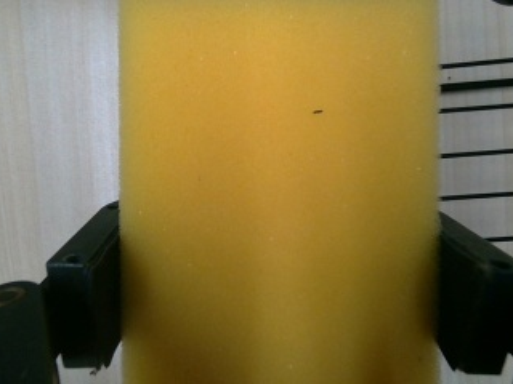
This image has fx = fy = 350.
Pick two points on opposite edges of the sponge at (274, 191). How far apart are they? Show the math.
Actual span ≈ 6.2 cm
Endpoints: (121, 191), (436, 191)
Span in the image = 436 - 121 = 315 px
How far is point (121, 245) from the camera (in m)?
0.07
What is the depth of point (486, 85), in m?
0.17
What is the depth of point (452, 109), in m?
0.17
